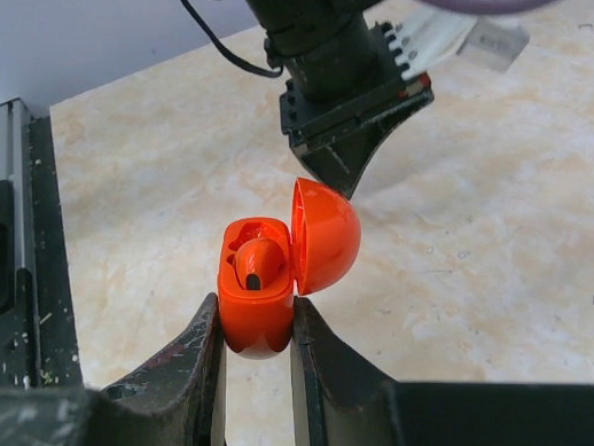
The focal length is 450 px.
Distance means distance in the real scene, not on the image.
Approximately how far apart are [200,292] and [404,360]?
172 mm

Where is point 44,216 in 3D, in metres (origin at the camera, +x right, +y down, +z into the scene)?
(-0.281, -0.008, 0.486)

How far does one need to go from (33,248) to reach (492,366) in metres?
0.442

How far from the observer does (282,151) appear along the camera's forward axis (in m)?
0.478

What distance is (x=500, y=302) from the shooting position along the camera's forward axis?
0.326m

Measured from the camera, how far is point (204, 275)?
1.258 feet

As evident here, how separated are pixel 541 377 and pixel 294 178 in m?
0.268

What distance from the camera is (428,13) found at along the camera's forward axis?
0.932 feet

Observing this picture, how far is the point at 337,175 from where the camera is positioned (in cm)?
35.1

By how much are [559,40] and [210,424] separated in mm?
604

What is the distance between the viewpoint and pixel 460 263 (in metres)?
0.353

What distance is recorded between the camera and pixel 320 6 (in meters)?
0.251

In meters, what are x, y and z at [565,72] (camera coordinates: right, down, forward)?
(0.286, -0.159, 0.494)

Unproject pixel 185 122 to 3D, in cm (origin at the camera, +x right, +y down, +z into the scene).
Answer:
(-13.6, -12.2, 54.7)

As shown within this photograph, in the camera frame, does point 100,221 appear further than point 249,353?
Yes

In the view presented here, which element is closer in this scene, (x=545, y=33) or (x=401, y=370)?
(x=401, y=370)

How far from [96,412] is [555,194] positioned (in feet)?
1.381

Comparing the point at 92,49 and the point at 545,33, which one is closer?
the point at 545,33

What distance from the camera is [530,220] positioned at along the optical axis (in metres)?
0.371

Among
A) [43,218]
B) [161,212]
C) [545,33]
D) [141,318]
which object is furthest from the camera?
[545,33]

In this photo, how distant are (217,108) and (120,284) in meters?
0.262

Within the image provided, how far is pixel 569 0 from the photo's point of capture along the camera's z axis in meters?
0.590

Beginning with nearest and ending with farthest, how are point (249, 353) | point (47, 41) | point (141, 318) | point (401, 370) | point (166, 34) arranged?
point (249, 353), point (401, 370), point (141, 318), point (47, 41), point (166, 34)
